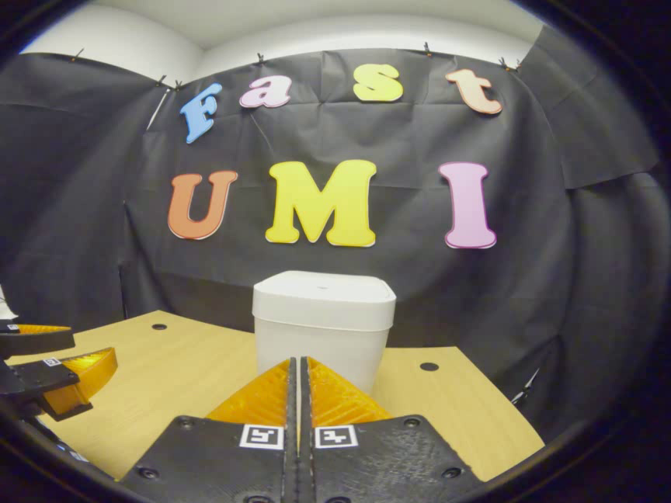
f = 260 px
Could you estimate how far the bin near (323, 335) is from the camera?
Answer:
About 307 mm
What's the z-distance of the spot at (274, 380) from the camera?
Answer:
About 107 mm
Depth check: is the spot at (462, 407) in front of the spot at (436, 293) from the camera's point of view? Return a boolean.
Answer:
True
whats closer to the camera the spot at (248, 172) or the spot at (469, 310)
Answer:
The spot at (469, 310)
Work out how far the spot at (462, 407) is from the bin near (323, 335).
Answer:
About 401 mm
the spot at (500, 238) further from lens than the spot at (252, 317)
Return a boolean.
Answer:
False
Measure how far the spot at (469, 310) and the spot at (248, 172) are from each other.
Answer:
About 900 mm
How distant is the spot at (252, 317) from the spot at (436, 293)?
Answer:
About 596 mm
